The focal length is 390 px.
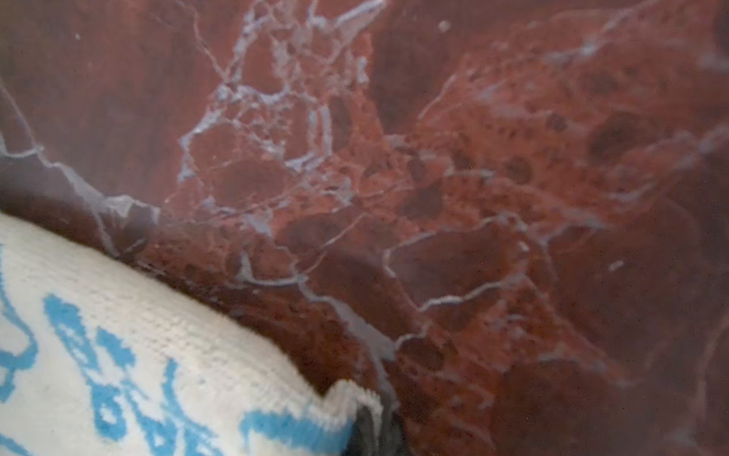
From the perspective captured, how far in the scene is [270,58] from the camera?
88 millimetres

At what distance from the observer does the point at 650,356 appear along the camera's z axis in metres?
0.08

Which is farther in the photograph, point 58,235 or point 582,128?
point 58,235

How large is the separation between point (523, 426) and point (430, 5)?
86mm

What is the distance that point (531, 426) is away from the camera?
3.45 inches

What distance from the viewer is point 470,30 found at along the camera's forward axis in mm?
74

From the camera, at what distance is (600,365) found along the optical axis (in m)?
0.08

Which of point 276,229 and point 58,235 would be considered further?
point 58,235

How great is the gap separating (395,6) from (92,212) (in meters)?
0.10

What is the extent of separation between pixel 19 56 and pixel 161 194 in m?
0.06

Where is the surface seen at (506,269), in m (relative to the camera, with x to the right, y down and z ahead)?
(0.030, 0.008, 0.082)

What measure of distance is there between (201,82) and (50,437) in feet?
0.39

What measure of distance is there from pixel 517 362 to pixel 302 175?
0.202 ft

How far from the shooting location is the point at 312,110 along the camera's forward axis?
88 millimetres

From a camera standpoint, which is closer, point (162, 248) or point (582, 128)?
point (582, 128)

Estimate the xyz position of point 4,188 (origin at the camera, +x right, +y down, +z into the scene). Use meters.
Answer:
(-0.113, -0.012, 0.125)

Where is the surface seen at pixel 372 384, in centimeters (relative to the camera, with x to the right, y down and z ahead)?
(0.2, 3.6, 9.8)

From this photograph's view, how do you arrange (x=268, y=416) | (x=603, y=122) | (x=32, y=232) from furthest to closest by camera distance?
(x=32, y=232)
(x=268, y=416)
(x=603, y=122)

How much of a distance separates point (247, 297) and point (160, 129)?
1.83 inches

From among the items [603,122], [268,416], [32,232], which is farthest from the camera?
[32,232]

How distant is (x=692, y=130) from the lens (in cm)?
6.7

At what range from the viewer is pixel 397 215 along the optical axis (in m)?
0.09

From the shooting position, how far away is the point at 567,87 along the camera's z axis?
7.1 cm
